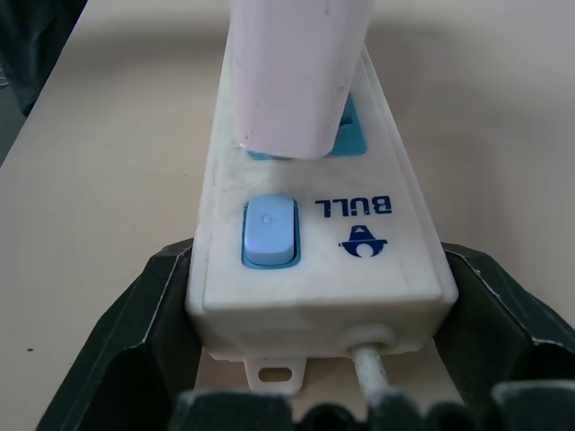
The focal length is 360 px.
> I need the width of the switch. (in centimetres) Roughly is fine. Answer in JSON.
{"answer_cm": 1}
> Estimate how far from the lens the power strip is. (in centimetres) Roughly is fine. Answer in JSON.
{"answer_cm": 8}
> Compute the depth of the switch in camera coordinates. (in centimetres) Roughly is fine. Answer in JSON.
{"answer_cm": 8}
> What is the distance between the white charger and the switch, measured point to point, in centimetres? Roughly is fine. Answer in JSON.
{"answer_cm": 3}
